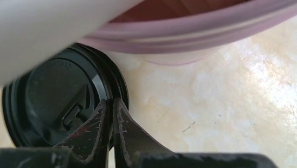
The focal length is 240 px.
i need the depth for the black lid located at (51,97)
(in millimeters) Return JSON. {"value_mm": 170}
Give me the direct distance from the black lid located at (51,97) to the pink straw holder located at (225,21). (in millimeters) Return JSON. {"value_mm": 139}
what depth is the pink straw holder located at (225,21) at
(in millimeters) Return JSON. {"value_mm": 76}
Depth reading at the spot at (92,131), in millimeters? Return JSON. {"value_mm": 91}
